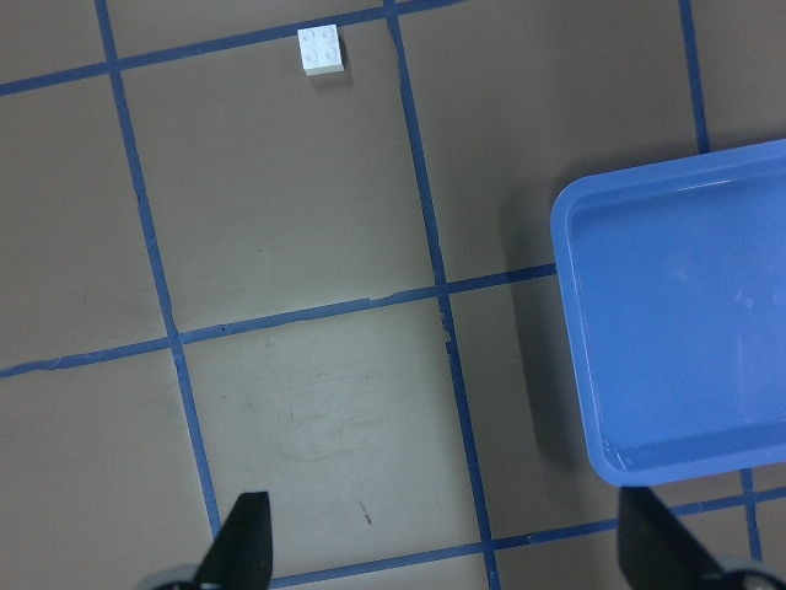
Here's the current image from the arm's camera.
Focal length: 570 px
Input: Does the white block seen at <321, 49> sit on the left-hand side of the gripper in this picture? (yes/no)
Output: Yes.
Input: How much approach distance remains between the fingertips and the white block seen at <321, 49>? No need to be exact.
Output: The white block seen at <321, 49> is 32 centimeters ahead.
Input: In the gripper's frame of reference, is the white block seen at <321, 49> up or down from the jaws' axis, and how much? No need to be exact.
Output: In the gripper frame, the vertical correction needed to align with the white block seen at <321, 49> is 22 centimeters up.
